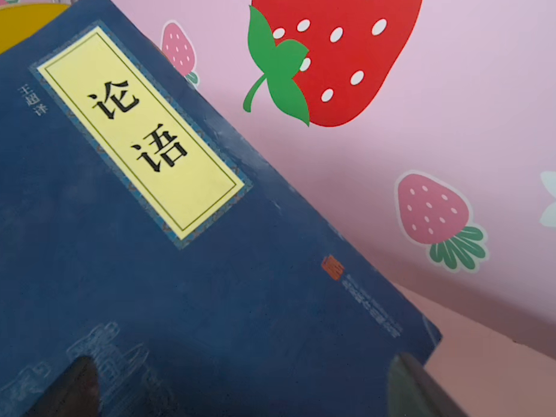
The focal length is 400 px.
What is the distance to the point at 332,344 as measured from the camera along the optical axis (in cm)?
13.7

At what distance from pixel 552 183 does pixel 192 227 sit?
31.2 cm

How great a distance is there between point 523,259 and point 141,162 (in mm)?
346

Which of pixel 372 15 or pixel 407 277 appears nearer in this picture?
pixel 372 15

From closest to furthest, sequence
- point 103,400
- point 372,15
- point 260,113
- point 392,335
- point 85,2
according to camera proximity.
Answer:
point 103,400 < point 392,335 < point 85,2 < point 372,15 < point 260,113

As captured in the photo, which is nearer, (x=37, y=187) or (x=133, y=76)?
(x=37, y=187)

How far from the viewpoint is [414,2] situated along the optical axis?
0.334 m

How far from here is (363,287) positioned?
0.479 feet

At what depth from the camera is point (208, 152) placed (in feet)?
0.494

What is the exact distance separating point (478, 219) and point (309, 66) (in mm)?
207

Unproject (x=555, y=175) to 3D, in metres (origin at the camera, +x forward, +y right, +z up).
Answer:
(0.332, 0.212, 0.027)

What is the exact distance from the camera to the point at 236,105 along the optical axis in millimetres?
480

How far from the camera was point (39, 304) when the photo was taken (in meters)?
0.119

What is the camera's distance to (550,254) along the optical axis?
1.172ft

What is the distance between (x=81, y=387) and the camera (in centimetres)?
8.9

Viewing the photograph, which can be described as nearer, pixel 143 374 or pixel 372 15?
pixel 143 374

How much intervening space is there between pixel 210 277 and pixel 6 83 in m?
0.106

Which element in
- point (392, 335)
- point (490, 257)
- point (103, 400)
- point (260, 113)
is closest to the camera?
point (103, 400)

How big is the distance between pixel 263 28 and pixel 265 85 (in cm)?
5.9

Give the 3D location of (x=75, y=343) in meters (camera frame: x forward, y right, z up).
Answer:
(0.117, -0.059, -0.036)

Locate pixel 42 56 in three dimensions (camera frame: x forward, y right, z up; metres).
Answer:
(0.151, -0.096, 0.058)

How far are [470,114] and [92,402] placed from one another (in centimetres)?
34.2

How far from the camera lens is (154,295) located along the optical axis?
12.9 centimetres
